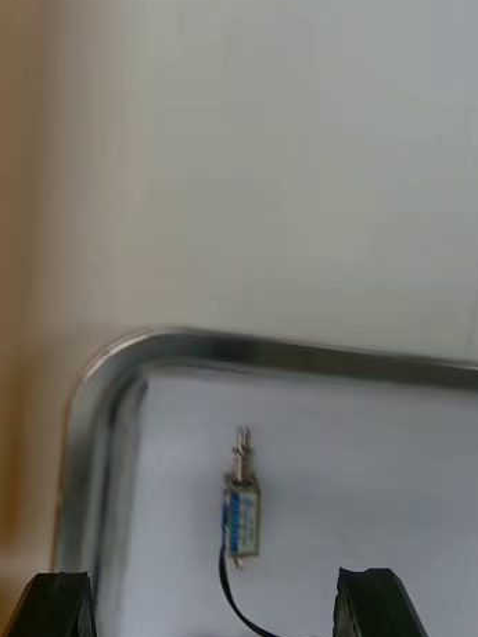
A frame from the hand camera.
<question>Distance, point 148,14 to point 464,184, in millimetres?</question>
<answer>149 millimeters</answer>
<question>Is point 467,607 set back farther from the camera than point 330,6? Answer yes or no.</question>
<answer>yes</answer>
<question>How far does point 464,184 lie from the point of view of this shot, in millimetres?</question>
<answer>241 millimeters</answer>
